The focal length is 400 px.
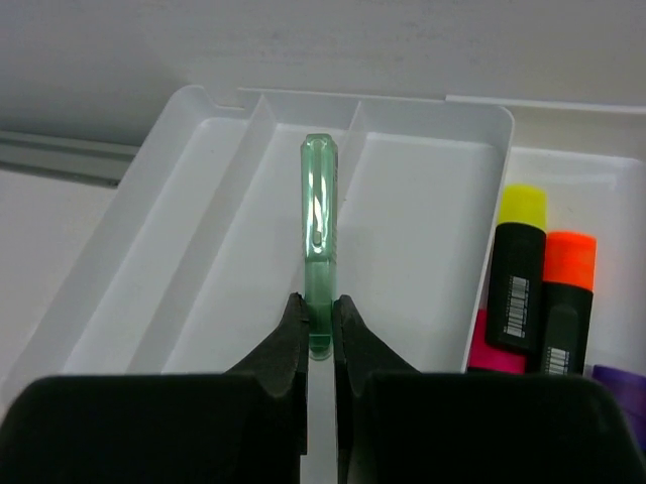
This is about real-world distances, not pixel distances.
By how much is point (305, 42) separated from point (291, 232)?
12.3 centimetres

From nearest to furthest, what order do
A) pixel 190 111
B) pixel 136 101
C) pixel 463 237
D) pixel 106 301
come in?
pixel 463 237
pixel 106 301
pixel 190 111
pixel 136 101

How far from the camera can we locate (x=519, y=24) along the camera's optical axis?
19.6cm

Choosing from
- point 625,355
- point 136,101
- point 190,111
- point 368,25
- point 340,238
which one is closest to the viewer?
point 625,355

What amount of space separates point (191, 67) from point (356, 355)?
29.1cm

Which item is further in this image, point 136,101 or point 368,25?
point 136,101

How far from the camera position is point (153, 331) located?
25.4cm

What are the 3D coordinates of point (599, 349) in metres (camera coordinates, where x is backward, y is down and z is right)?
(-0.202, 0.053, 0.138)

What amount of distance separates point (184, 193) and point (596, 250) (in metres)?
0.291

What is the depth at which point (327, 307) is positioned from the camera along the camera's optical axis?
0.472 ft

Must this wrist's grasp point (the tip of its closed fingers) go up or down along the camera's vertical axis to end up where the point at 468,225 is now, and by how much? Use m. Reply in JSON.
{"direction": "up", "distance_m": 0.035}

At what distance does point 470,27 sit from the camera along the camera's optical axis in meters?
0.205

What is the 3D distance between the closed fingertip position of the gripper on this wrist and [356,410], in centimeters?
8.5

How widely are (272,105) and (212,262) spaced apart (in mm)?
131

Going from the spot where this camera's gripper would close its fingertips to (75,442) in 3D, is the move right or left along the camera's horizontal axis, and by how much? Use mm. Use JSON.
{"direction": "left", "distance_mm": 17}

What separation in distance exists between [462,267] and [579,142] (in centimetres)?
10.8

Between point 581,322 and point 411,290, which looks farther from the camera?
point 411,290

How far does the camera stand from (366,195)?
0.276 metres

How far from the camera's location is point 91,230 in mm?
333

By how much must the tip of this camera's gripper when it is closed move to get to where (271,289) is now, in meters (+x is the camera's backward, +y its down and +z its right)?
(-0.115, 0.007, -0.037)

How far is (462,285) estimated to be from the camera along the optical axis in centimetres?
23.2

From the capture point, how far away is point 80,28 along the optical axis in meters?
0.301

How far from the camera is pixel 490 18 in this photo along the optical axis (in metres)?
0.198

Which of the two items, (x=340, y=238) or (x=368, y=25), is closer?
(x=368, y=25)

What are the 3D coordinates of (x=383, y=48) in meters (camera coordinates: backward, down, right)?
(-0.234, -0.118, 0.031)

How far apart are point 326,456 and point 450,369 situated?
0.081 m

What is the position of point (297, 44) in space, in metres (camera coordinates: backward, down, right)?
(-0.252, -0.129, -0.021)
